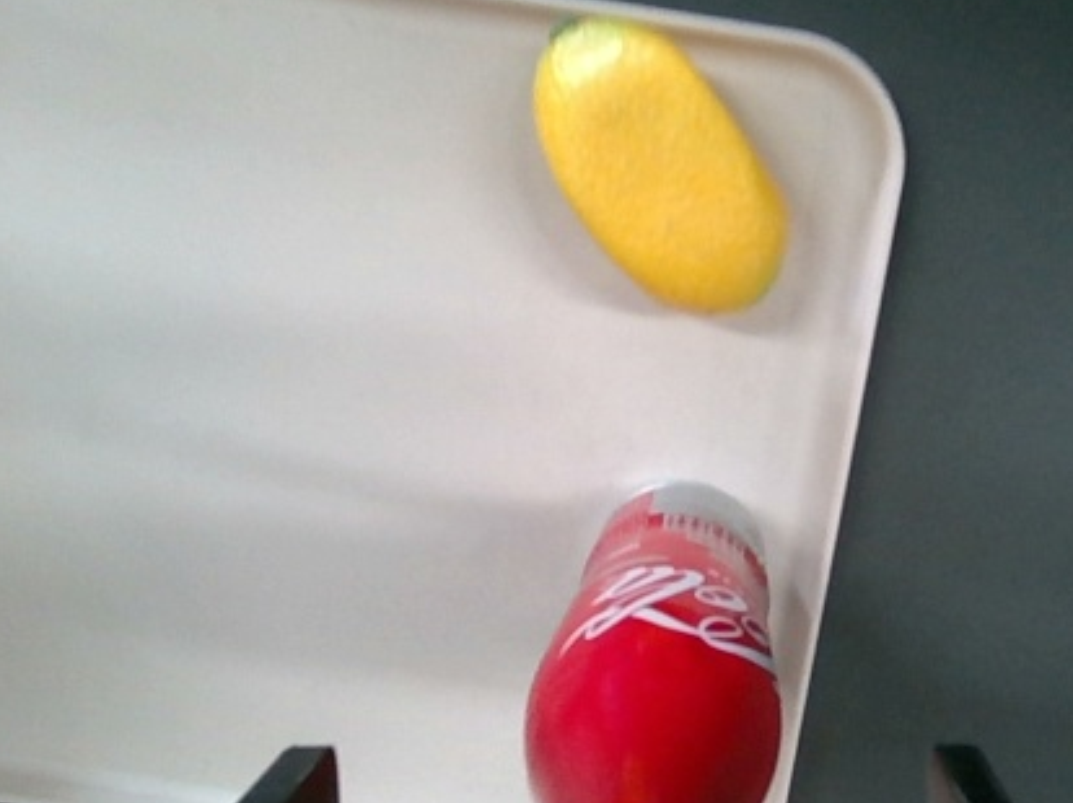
1. Scanning this photo from bottom to top, which of the coke bottle at (654, 731) or the lemon do you reach last?
the lemon
2. Would a line sliding down from the top of the photo reach the coke bottle at (654, 731) before the lemon?
no
